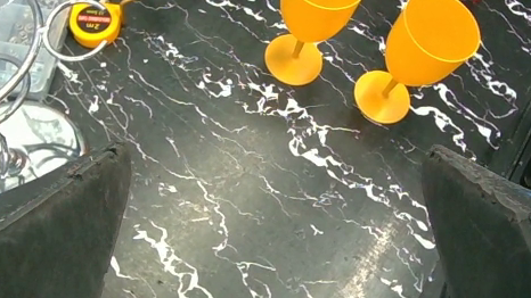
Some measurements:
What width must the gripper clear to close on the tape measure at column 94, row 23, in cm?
5.8 cm.

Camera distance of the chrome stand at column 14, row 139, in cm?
50.7 cm.

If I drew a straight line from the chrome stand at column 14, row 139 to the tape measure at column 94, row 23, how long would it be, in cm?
16.0 cm.

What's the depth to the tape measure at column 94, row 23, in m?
0.581 m.

